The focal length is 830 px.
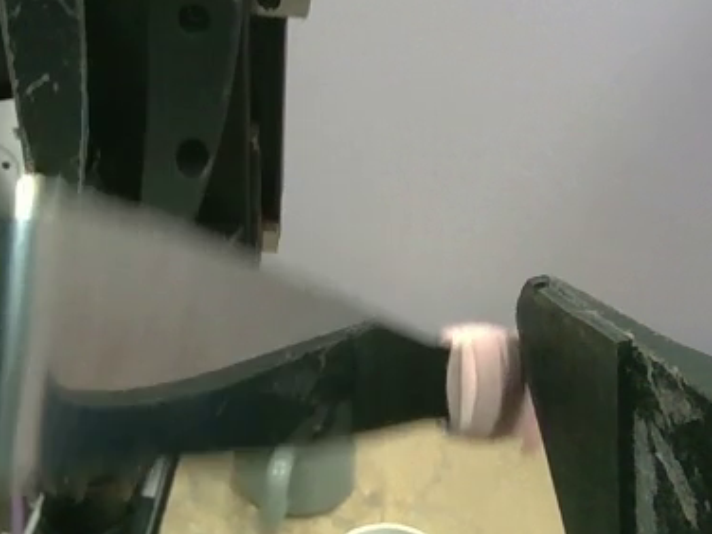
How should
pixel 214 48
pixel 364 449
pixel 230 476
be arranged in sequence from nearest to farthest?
pixel 214 48 < pixel 230 476 < pixel 364 449

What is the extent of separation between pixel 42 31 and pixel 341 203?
63.3 cm

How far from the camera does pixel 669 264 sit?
33.34 inches

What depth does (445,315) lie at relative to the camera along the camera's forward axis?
880 mm

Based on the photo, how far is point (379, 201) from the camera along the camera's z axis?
0.814 metres

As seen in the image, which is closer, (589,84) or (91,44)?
(91,44)

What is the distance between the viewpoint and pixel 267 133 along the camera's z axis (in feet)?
0.761

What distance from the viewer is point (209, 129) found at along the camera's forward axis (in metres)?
0.193

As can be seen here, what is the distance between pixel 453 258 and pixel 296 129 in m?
0.209

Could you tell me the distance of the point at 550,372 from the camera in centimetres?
13.9

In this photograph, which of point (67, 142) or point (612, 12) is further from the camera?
point (612, 12)

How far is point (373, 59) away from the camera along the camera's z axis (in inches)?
29.12

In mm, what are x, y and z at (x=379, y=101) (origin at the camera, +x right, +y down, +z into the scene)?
(21, -154, 760)

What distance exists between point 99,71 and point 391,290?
2.238 feet

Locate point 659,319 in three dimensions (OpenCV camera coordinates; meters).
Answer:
(0.311, 0.052, 0.881)

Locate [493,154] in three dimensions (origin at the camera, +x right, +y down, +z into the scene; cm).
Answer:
(12.8, -10.8, 78.7)

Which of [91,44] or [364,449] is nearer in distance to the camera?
[91,44]

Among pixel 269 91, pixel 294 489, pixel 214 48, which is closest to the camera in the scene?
pixel 214 48

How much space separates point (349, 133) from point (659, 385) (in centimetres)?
69.2

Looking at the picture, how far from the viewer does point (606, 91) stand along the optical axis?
2.475 feet

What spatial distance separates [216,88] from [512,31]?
58.6 centimetres

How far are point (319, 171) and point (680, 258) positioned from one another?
37.0 centimetres

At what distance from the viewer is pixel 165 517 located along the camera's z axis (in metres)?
0.651
